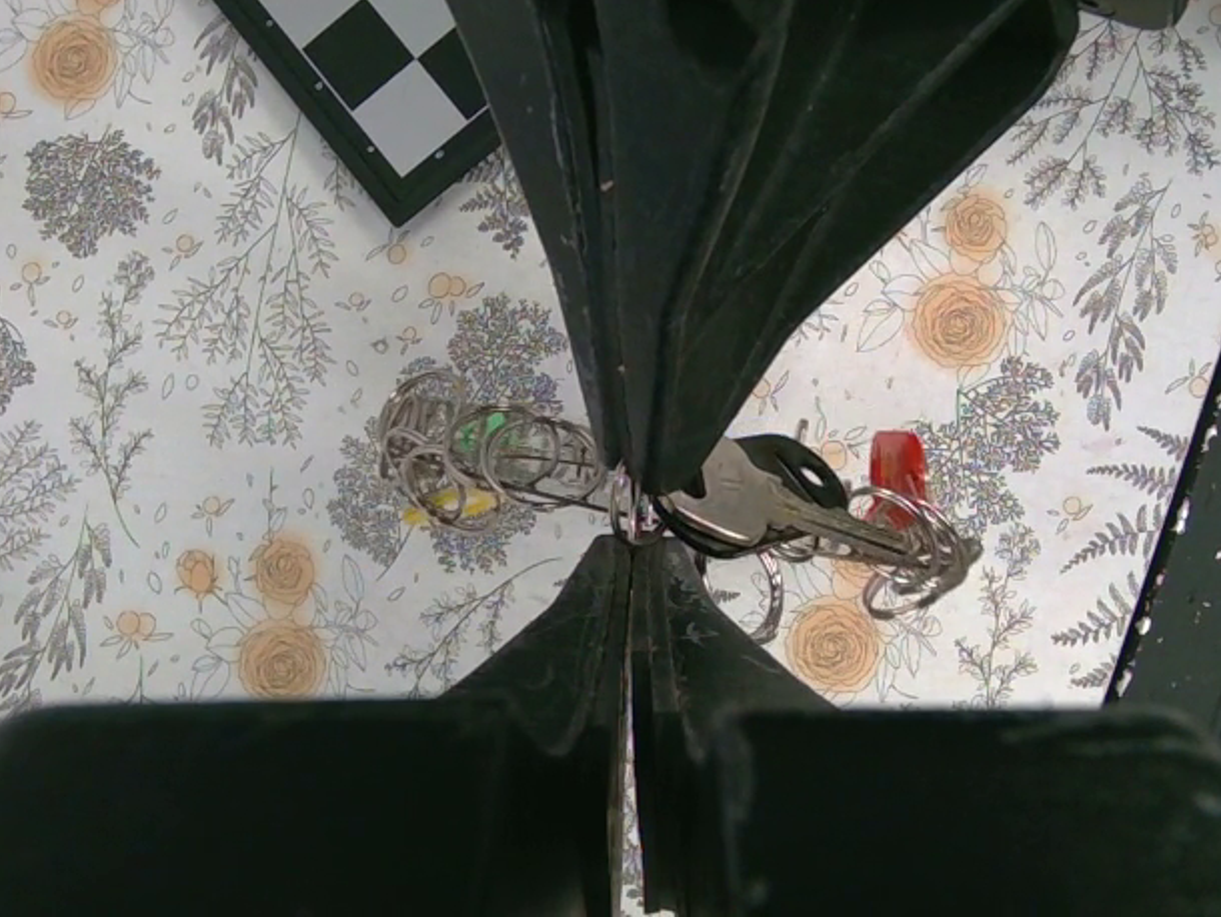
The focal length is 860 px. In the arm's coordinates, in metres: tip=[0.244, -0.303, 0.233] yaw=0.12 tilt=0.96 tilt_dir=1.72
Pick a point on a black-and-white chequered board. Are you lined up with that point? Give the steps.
Black-and-white chequered board: pixel (343, 21)
Spot straight below the gripper: (673, 532)
Offset right in the picture ≈ -0.139 m
Offset up in the picture ≈ 0.214 m
Picture right, in the arm's axes = (cos(yaw), sin(yaw)) = (cos(0.12), sin(0.12)) = (0.993, 0.120)
Picture up, in the arm's axes = (-sin(yaw), cos(yaw)) = (-0.120, 0.993)
Move = offset right * picture right + offset up * picture up = -0.139 * (0.993, 0.120) + 0.214 * (-0.120, 0.993) = (-0.164, 0.196) m
Goal = tip + move = (0.244, -0.303) + (-0.164, 0.196) = (0.080, -0.107) m
Length of the move = sqrt((-0.164)^2 + 0.196^2) = 0.256 m
Lined up (within 0.02 m)? 0.256 >= 0.02, so no
